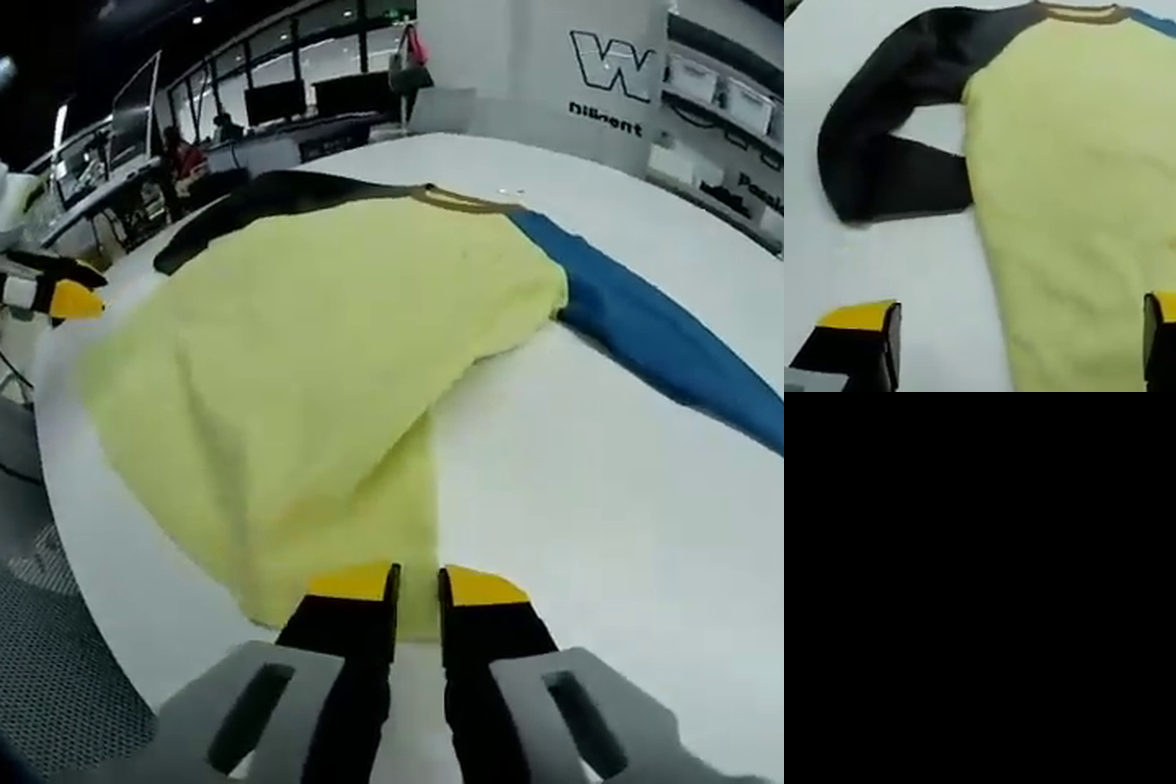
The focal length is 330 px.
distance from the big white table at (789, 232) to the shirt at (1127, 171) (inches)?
approx. 9.2 inches
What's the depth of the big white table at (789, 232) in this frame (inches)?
approx. 7.5 inches
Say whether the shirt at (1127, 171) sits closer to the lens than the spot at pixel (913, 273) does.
no
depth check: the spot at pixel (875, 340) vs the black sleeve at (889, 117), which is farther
the black sleeve at (889, 117)
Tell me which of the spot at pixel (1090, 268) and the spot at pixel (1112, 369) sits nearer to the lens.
the spot at pixel (1112, 369)
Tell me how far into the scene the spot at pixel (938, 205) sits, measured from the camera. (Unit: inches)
approx. 7.9 inches
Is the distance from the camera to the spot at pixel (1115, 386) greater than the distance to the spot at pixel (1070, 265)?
no
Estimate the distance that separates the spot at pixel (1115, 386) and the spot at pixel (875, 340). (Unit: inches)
approx. 4.8 inches
